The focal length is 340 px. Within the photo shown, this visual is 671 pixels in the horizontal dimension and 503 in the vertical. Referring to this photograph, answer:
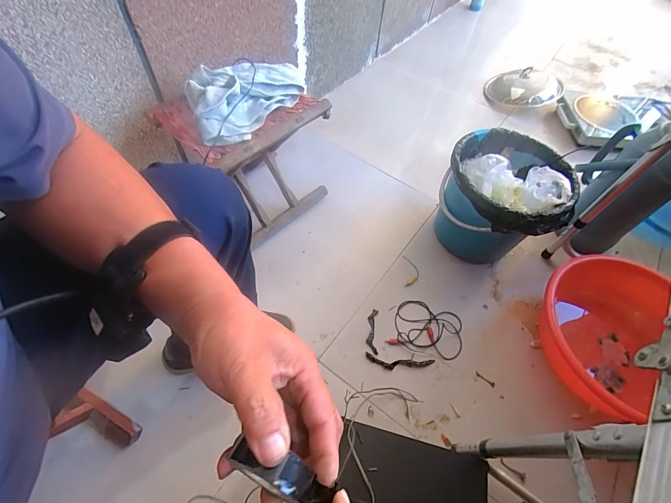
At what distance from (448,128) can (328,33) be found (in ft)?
1.944

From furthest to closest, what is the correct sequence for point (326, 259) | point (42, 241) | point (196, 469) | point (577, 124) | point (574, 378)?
point (577, 124) > point (326, 259) > point (574, 378) > point (196, 469) > point (42, 241)

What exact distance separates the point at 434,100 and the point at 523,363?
1.025 meters

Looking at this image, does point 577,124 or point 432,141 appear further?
point 432,141

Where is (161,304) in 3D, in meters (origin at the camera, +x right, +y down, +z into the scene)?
(-0.135, 0.041, 0.261)

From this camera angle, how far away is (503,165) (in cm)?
73.0

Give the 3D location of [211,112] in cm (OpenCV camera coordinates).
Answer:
(-23.2, -26.1, 63.1)

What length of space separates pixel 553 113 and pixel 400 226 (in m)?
0.766

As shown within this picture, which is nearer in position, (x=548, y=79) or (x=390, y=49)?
(x=548, y=79)

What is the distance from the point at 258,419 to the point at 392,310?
65.6 cm

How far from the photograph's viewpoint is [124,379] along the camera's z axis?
2.243 ft

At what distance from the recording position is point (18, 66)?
22.3cm

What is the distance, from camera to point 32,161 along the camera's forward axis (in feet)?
0.768

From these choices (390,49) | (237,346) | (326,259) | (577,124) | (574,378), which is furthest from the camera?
(390,49)

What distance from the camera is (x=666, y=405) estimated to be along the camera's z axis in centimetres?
23.6

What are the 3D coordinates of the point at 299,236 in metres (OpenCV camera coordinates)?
(-0.097, -0.041, 0.908)

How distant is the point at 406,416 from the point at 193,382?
0.444 meters

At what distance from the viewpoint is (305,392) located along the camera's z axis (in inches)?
9.14

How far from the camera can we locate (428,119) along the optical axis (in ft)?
4.535

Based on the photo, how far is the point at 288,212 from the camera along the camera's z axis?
0.915 meters

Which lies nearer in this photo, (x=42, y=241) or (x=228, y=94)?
(x=42, y=241)

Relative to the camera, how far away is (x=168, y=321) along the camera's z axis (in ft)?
0.884

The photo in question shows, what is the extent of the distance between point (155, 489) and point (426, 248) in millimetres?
774
